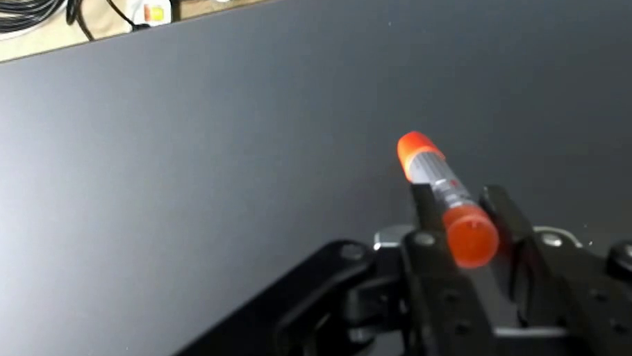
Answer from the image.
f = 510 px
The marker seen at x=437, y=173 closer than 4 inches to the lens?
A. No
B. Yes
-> A
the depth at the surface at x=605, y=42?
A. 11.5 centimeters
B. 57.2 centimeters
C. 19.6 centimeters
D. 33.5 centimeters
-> D
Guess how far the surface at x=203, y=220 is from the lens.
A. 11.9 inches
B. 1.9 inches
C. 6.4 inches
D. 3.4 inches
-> A
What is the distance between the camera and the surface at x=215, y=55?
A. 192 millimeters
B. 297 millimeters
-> B
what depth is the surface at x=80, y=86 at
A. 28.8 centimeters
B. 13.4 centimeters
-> A
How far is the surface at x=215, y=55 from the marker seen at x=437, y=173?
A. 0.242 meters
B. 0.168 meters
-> B
